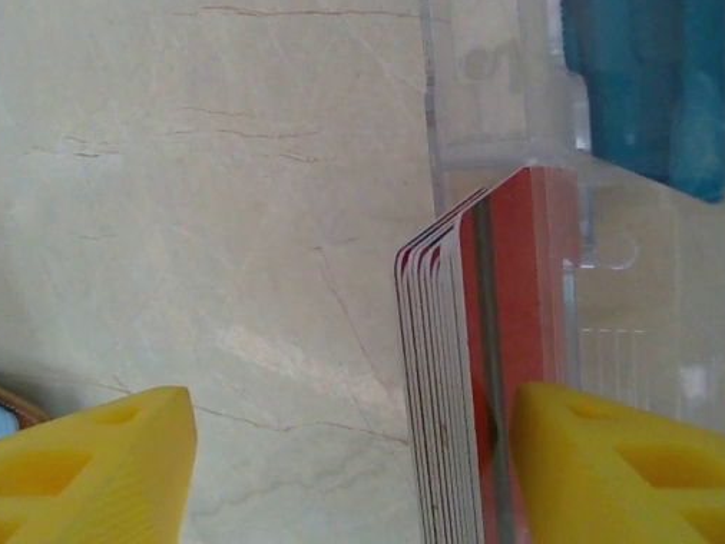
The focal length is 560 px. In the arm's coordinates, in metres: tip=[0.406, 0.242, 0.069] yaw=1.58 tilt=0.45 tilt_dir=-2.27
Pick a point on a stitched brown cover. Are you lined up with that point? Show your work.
Stitched brown cover: at (27, 414)
Where the gripper would land: (422, 304)
Error right in the picture ≈ -0.133 m
Error up in the picture ≈ -0.053 m
Picture right, in the arm's axes = (cos(yaw), sin(yaw)) = (cos(1.58), sin(1.58)) = (-0.009, 1.000)
Picture up, in the arm's axes = (-sin(yaw), cos(yaw)) = (-1.000, -0.009)
Move = error right · picture right + error up · picture up = -0.133 · (-0.009, 1.000) + (-0.053) · (-1.000, -0.009) = (0.054, -0.133) m
New position = tip + move = (0.406, 0.242) + (0.054, -0.133) = (0.460, 0.109) m
Length of the move = √(0.054² + (-0.133)²) = 0.144 m
Lined up (within 0.02 m)? 0.144 ≥ 0.02, so no
